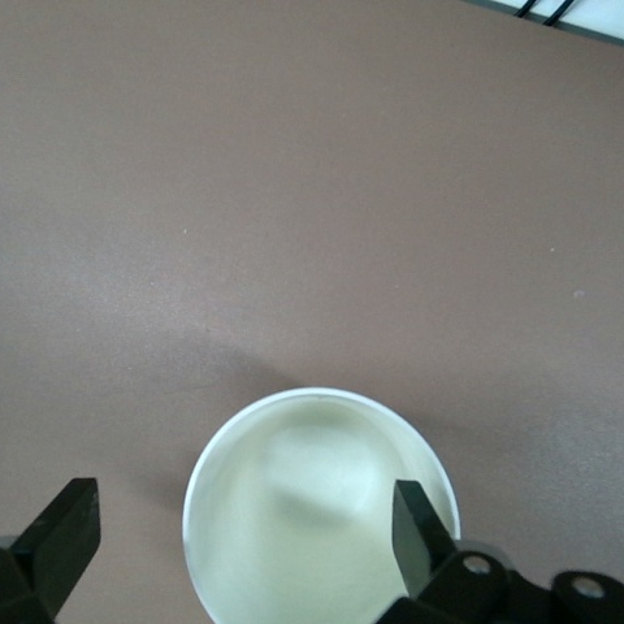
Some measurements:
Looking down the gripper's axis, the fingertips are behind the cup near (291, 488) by 39 millimeters.
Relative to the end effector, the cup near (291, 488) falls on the right.
